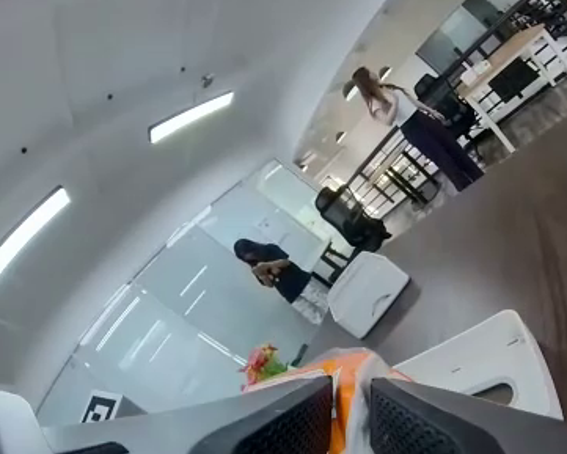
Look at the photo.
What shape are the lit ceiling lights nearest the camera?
Long, thin rectangles
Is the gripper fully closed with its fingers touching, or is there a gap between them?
There is a gap between them
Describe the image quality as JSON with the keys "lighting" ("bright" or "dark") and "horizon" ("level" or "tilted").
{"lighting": "bright", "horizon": "tilted"}
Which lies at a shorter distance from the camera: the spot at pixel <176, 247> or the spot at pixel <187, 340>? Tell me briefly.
The spot at pixel <187, 340> is closer.
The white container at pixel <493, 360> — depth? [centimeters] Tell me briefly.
That's 15 centimetres.
